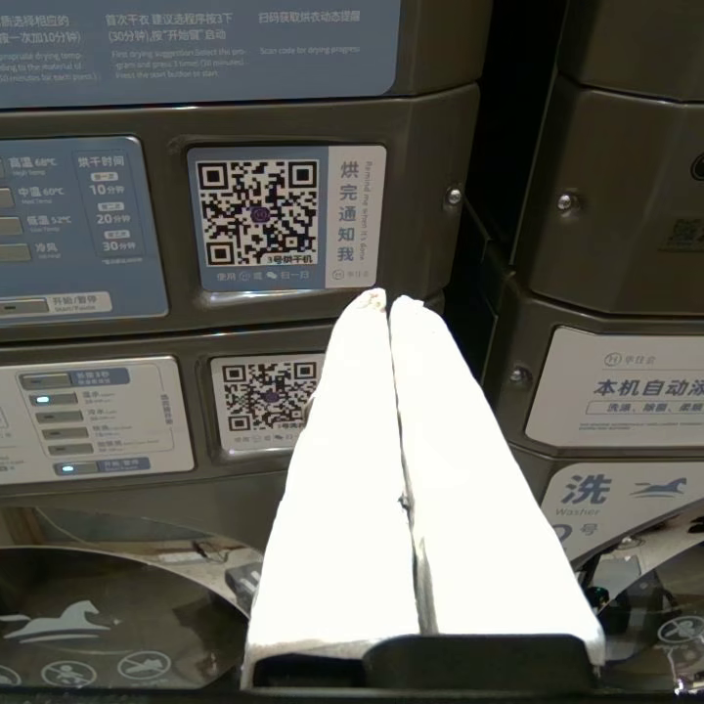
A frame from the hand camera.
In real life, the bigger of the QR sticker and the white label is the white label.
For the QR sticker to get to the white label, it must be dragged across the image to the right.
Vertical direction in the photo, the QR sticker to the white label: down.
